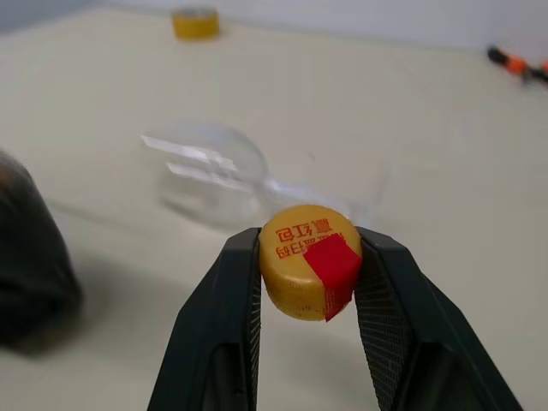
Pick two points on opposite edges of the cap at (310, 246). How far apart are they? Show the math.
Actual span: about 3.0 cm
Edge pixels: (310, 205), (310, 320)
Span in the image = 320 - 205 = 115 px
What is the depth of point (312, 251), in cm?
8.2
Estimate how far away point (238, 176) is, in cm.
23.6
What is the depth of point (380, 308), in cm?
7.2
